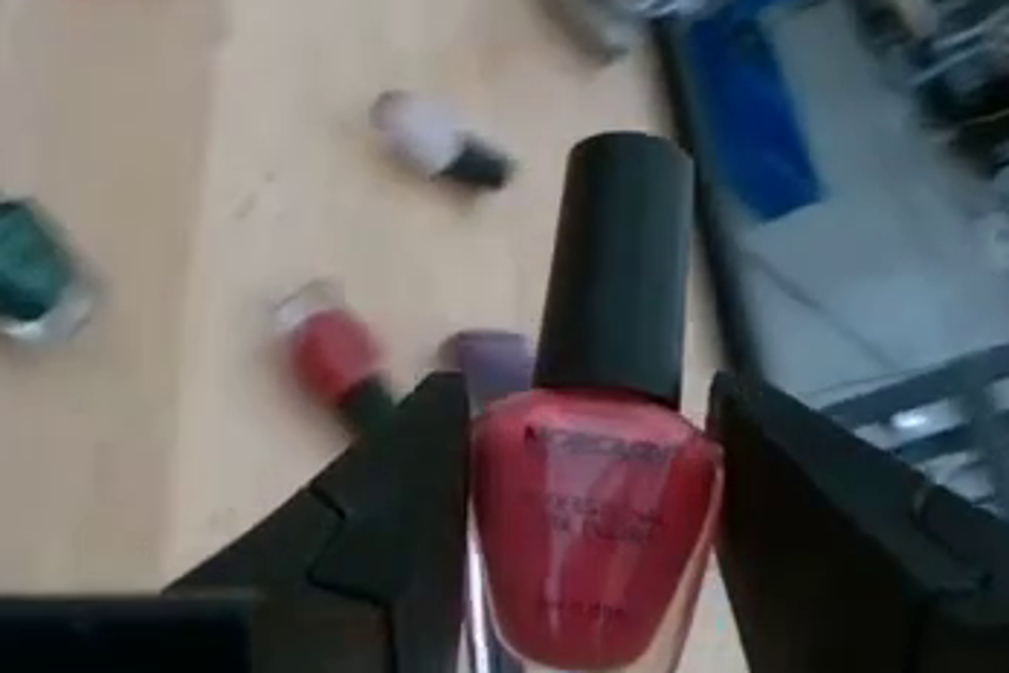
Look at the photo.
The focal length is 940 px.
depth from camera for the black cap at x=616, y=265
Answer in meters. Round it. ~0.10 meters
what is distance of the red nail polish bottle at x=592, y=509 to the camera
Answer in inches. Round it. ~3 inches
